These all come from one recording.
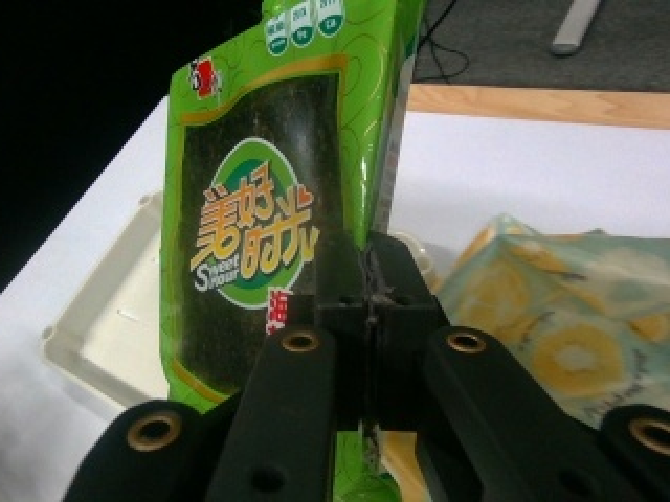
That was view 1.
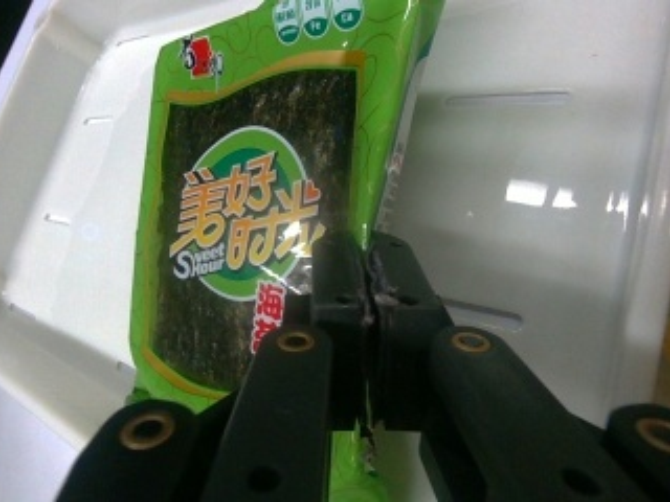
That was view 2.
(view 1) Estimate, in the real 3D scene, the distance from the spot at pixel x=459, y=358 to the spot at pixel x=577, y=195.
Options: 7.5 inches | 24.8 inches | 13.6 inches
13.6 inches
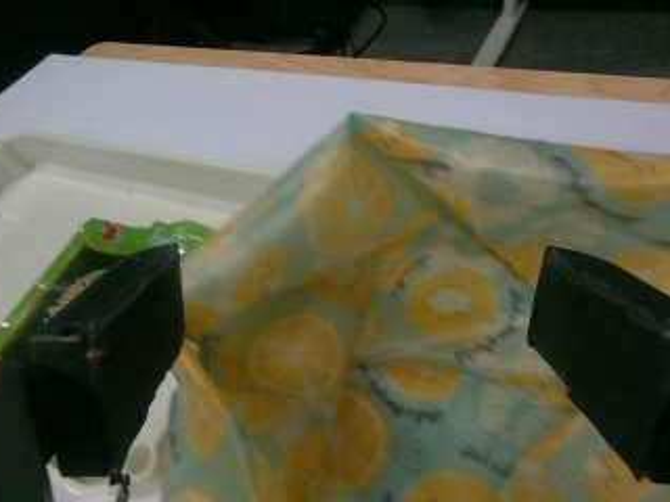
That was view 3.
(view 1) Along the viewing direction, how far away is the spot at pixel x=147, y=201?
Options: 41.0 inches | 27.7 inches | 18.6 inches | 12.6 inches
18.6 inches
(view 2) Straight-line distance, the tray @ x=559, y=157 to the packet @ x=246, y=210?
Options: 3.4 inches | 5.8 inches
3.4 inches
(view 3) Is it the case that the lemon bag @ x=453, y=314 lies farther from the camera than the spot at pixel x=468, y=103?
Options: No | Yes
No
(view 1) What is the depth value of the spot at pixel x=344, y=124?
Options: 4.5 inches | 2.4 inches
4.5 inches
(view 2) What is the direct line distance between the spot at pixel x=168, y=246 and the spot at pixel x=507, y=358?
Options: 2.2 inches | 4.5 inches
4.5 inches
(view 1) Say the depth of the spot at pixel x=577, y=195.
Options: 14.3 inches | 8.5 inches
14.3 inches
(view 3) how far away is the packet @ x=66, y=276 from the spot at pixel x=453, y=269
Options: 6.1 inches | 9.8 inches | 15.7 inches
9.8 inches
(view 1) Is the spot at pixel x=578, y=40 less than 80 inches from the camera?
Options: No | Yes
Yes
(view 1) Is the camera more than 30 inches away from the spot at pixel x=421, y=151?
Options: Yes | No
No
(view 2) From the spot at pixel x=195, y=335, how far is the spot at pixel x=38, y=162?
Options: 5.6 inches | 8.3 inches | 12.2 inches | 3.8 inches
8.3 inches
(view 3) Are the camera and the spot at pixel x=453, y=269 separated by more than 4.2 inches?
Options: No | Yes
Yes
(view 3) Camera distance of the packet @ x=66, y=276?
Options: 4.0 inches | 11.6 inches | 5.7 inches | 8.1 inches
11.6 inches
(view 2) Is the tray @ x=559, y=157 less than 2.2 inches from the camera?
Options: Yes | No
No
